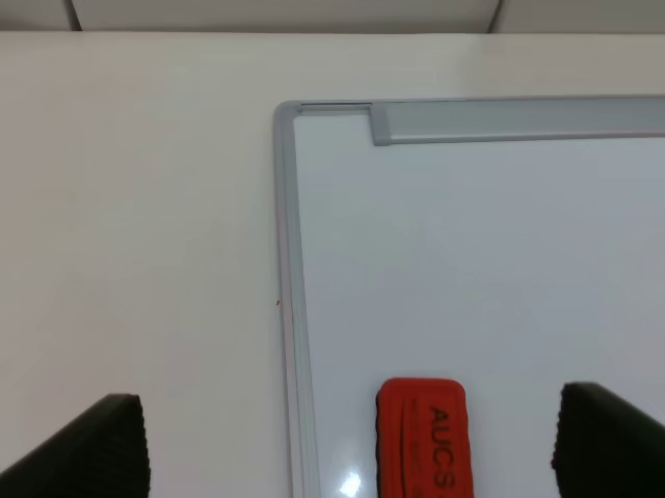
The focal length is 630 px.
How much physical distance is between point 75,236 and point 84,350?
0.080 meters

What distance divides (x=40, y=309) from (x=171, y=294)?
77 mm

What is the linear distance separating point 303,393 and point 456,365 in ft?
0.310

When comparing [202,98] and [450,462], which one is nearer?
[450,462]

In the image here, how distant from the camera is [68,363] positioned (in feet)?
1.217

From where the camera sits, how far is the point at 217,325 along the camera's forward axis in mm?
393

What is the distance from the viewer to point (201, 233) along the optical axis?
1.386 feet

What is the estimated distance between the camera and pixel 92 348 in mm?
377

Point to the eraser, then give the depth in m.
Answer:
[425,437], 0.339 m

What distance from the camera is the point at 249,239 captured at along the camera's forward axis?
0.425 m

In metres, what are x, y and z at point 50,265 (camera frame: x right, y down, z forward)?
(-0.180, 0.008, 0.399)

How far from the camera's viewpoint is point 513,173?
0.465 meters

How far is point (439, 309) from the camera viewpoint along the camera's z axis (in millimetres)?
406

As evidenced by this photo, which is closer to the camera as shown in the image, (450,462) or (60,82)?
(450,462)

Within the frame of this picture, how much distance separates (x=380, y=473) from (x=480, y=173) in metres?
0.230

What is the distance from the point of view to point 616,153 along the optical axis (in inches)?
19.10

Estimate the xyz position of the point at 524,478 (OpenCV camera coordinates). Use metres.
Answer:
(0.104, 0.126, 0.353)
